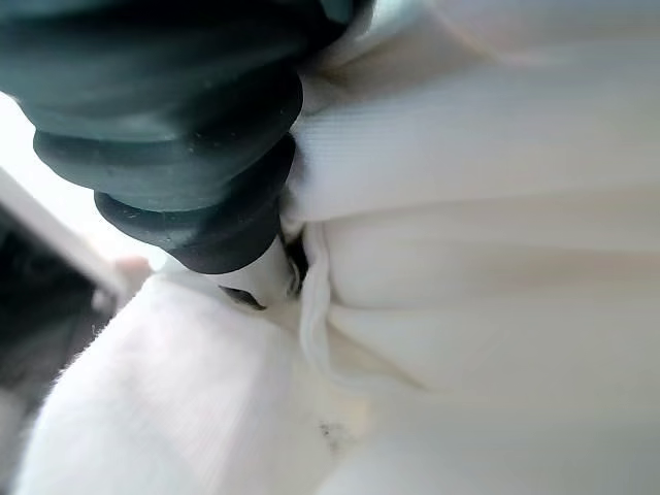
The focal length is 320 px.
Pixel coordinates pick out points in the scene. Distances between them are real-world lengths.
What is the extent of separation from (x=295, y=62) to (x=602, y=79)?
0.190ft

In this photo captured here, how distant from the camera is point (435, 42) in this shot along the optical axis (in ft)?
0.206

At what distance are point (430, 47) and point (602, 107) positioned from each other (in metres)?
0.035

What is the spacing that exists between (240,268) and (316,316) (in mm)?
26

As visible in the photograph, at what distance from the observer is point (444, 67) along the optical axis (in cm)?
6.4

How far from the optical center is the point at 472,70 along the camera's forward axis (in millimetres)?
64

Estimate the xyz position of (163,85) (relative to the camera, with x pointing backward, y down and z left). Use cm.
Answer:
(-4.4, -2.4, 2.0)

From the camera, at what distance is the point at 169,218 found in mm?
62

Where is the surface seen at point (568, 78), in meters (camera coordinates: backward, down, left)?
(-0.062, -0.035, -0.048)

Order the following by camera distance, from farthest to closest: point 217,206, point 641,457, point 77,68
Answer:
1. point 641,457
2. point 217,206
3. point 77,68

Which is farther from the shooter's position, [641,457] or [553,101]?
[641,457]

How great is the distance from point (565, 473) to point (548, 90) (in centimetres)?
9.8

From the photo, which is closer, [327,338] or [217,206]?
[217,206]

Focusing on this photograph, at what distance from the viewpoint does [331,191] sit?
0.225 feet

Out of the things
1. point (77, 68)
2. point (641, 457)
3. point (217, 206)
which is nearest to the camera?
point (77, 68)

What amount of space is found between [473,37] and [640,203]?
0.176 feet

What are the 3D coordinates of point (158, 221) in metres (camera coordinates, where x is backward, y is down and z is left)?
(-0.063, -0.008, 0.030)

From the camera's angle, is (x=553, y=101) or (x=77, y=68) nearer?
(x=77, y=68)

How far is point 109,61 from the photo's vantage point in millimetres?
41

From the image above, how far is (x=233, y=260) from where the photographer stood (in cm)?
6.9

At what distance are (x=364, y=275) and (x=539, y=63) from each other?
0.179 ft

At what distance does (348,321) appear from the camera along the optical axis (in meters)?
0.089

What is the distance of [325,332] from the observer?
0.297ft
